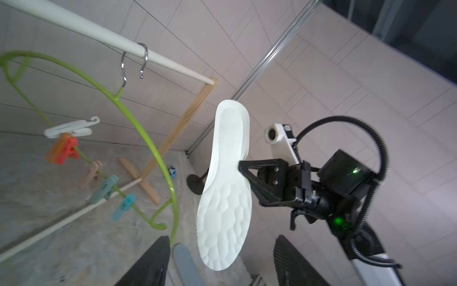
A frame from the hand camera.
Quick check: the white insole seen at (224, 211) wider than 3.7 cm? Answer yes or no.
yes
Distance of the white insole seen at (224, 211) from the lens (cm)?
23.1
